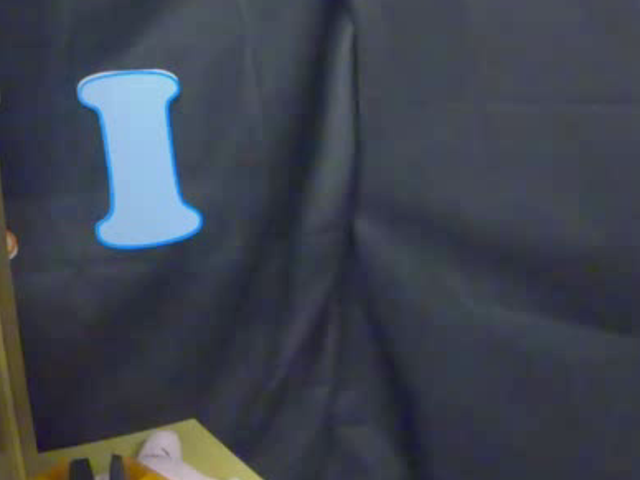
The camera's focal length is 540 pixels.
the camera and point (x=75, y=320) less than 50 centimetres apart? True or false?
False
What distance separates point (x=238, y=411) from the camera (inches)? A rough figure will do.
36 inches
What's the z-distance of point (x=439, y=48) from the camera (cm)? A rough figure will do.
83 centimetres
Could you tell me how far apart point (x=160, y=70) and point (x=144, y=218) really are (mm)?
257 millimetres
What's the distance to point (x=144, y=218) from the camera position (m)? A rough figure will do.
0.73 metres
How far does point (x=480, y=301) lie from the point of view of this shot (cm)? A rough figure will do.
84 centimetres
